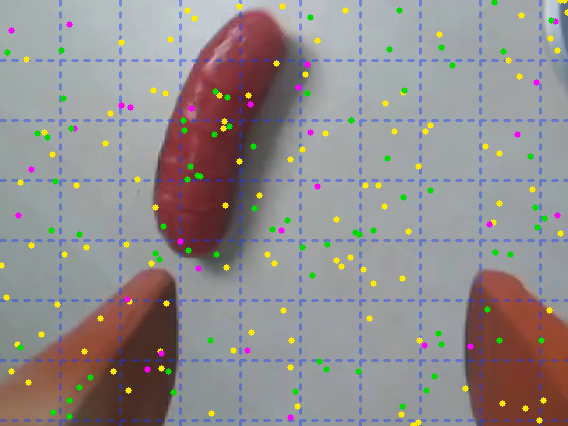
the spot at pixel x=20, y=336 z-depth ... 28cm
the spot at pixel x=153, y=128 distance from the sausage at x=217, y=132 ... 4cm
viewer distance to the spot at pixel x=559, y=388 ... 8cm
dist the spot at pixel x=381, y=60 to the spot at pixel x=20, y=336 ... 18cm
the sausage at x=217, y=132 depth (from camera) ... 23cm
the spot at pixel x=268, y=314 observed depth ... 24cm
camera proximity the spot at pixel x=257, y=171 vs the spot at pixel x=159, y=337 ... The spot at pixel x=159, y=337
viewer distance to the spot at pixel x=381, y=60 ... 23cm
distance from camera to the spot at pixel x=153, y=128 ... 26cm
